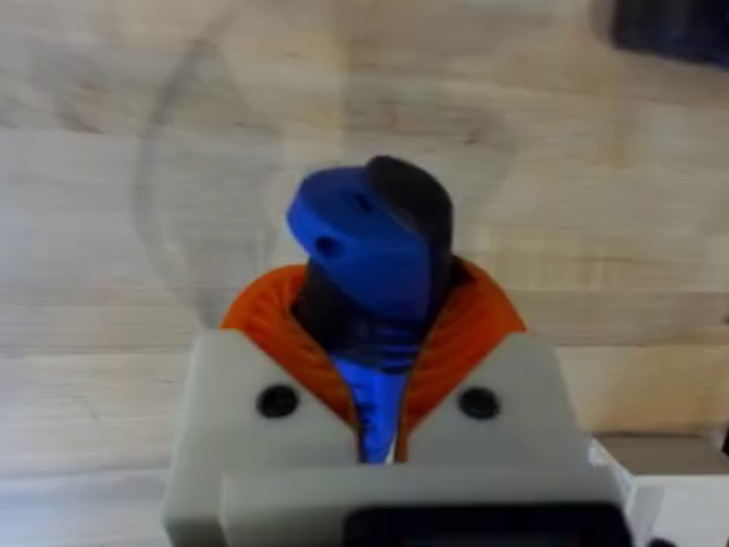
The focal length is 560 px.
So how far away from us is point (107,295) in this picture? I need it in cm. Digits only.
35.2
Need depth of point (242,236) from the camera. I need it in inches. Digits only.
14.2
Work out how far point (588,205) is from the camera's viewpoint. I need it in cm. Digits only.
40.6
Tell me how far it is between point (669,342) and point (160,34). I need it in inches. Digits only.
17.2
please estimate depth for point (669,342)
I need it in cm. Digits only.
45.3
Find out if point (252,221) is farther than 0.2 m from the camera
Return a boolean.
true
